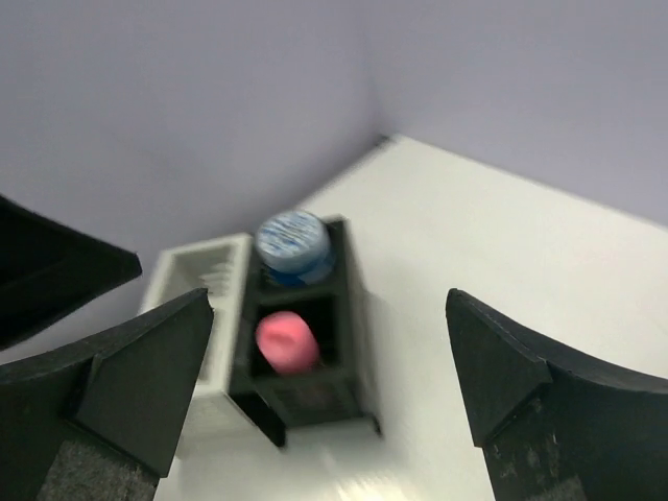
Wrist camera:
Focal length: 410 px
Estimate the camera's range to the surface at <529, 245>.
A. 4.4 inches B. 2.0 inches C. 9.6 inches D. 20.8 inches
D. 20.8 inches
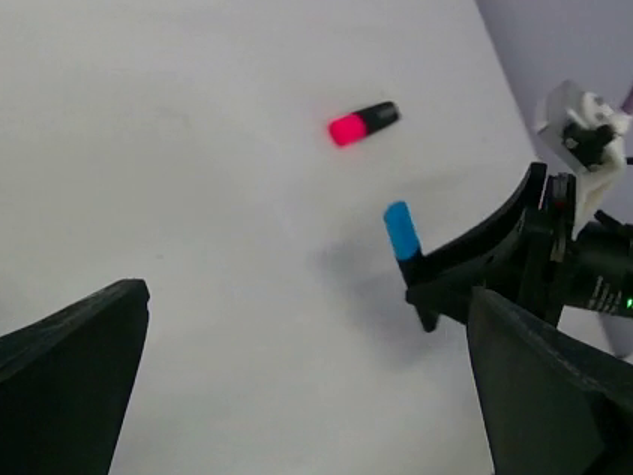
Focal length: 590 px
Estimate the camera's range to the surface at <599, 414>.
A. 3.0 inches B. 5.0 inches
A. 3.0 inches
